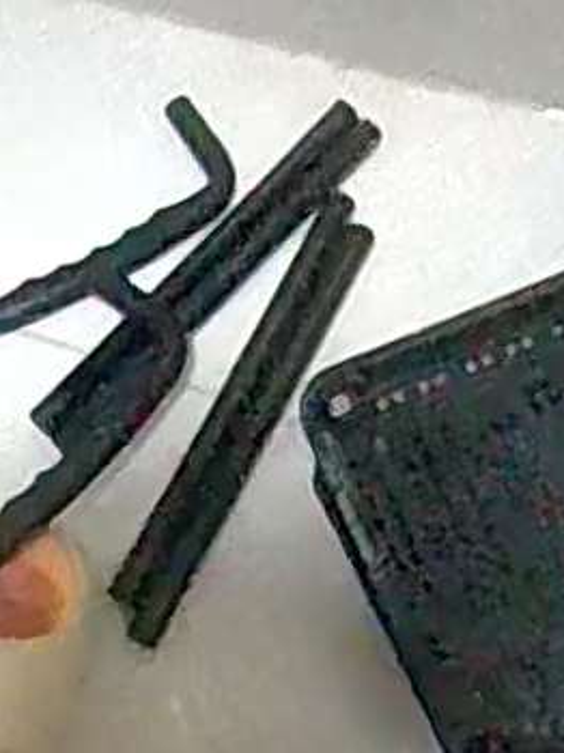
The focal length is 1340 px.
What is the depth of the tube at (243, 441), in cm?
73.2
